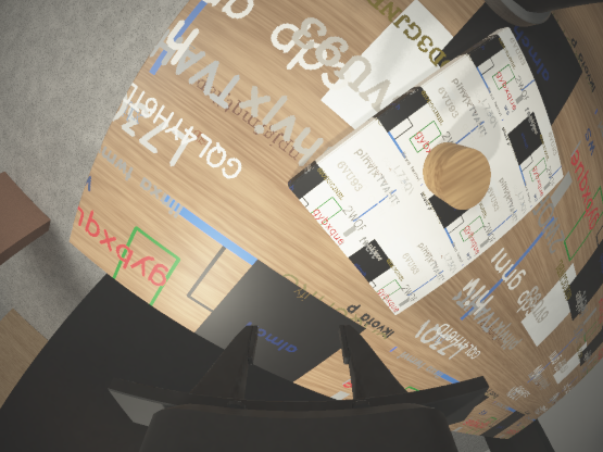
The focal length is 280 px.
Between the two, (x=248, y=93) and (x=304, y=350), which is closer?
(x=248, y=93)

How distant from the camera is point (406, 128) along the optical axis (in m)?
0.17

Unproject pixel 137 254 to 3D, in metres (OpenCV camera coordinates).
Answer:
(-0.144, 0.025, 0.211)

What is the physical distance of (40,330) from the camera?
3.724 ft

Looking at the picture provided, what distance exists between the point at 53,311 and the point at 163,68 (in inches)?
66.42

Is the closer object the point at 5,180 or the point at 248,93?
the point at 248,93

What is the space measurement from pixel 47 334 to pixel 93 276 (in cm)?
89.6

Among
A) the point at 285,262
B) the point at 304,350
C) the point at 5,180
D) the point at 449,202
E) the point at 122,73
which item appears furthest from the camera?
the point at 5,180

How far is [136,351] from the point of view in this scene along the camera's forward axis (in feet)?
1.28

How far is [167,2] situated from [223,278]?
34.66 inches

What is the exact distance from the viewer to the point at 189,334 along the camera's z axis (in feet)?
1.68

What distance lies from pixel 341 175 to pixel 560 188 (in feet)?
0.81

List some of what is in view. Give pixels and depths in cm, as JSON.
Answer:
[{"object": "cylinder", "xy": [456, 174], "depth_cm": 15.0}, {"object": "book", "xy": [393, 192], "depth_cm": 18.2}]

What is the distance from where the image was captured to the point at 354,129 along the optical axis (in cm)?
17.7

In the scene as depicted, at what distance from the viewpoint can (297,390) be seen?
584 millimetres

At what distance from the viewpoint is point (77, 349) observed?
1.004 ft

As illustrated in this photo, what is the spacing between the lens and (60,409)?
21.5 cm

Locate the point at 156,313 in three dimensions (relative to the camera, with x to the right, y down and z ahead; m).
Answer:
(-0.294, 0.179, 0.490)
